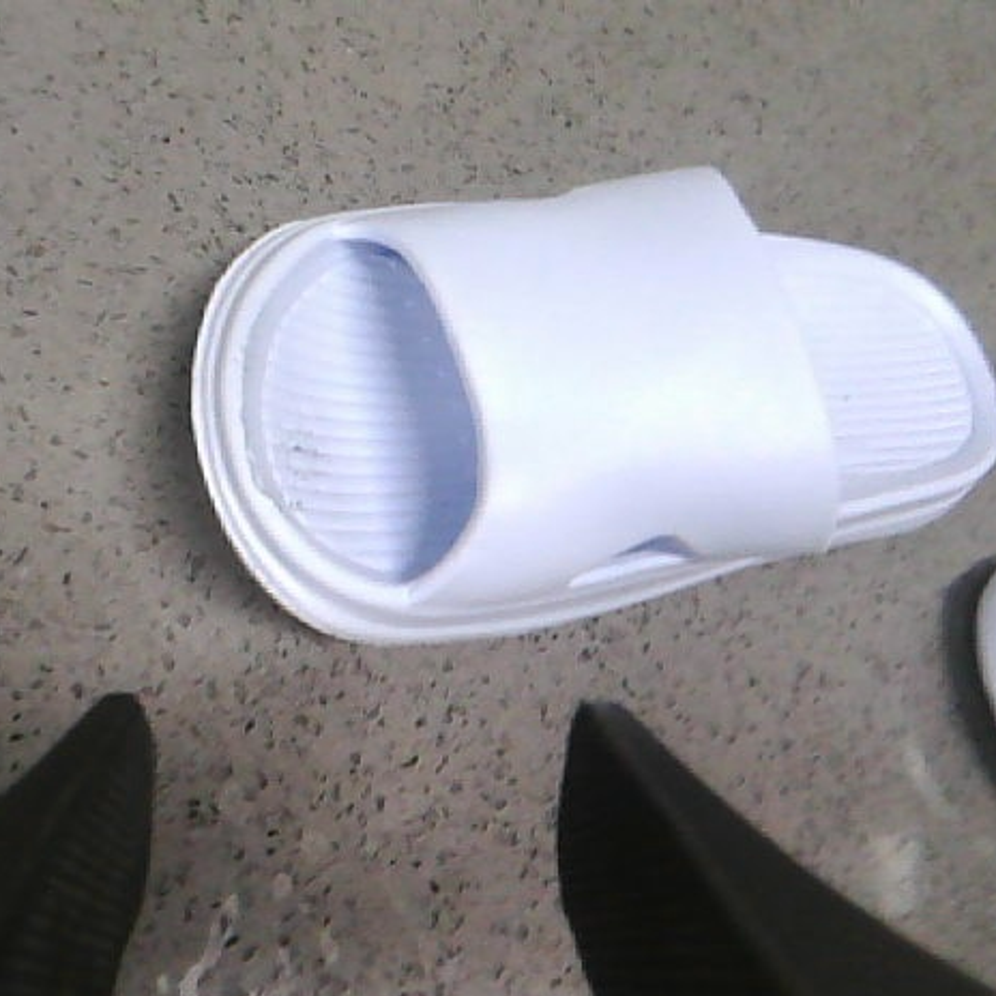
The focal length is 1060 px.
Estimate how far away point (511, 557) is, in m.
0.197
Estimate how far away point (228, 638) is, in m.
0.208
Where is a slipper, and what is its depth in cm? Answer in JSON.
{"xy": [503, 417], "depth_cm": 19.4}
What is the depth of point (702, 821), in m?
0.089
